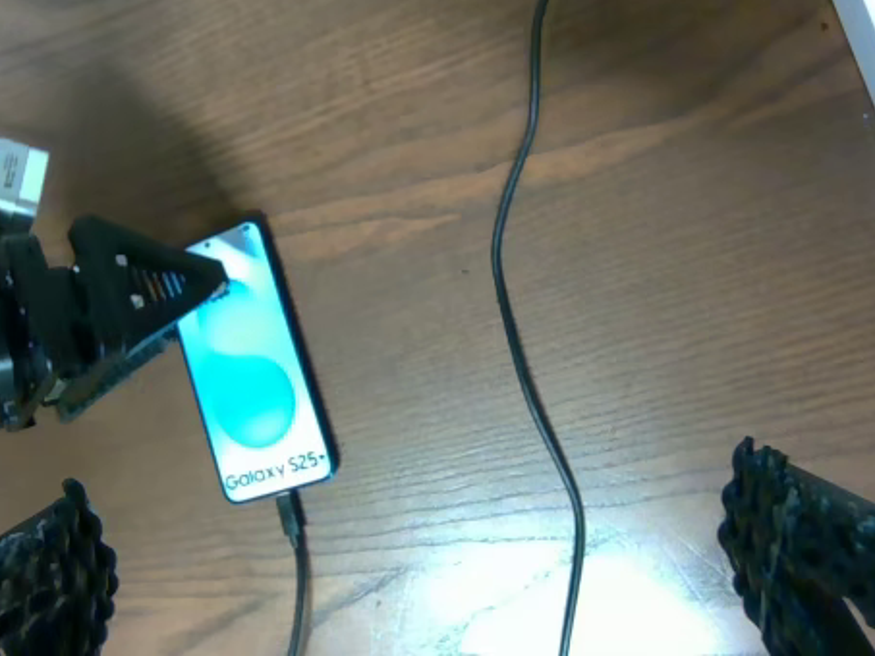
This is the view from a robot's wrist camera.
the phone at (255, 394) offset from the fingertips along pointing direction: 24 centimeters.
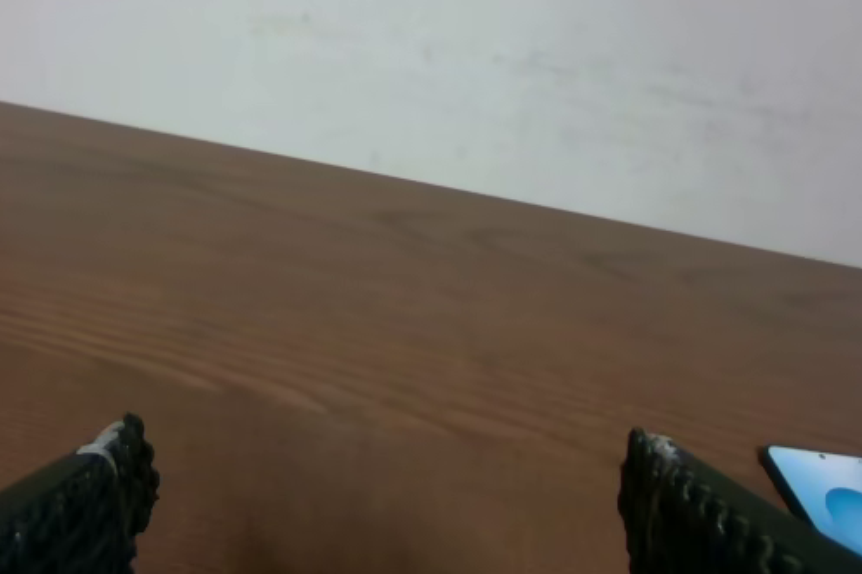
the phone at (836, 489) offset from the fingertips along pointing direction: 16 centimeters.
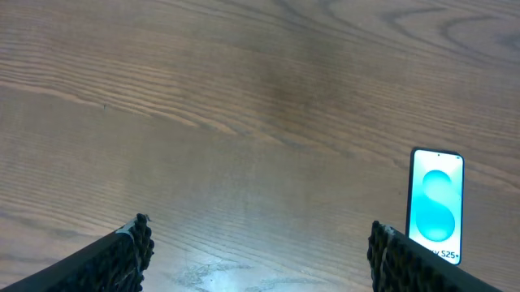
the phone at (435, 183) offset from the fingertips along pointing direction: 25 centimeters.
